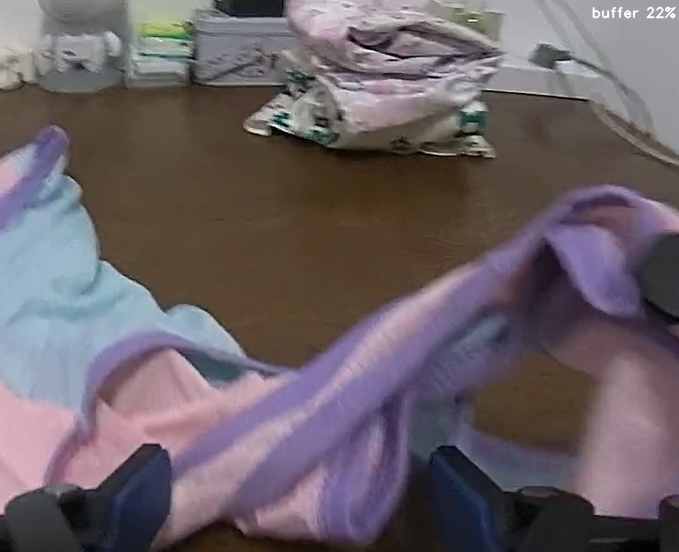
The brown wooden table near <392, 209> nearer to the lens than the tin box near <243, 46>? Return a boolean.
True
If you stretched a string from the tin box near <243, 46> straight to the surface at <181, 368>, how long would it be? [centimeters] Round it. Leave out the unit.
42
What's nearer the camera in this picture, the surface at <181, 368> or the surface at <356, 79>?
surface at <181, 368>
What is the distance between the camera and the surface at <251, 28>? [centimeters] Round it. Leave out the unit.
58
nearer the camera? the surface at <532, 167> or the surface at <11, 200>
surface at <11, 200>
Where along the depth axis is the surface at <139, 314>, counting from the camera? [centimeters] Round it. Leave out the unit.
29
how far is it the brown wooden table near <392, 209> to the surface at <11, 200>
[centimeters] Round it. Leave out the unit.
23
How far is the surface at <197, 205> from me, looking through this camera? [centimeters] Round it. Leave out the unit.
40
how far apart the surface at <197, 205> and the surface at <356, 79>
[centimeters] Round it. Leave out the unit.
14
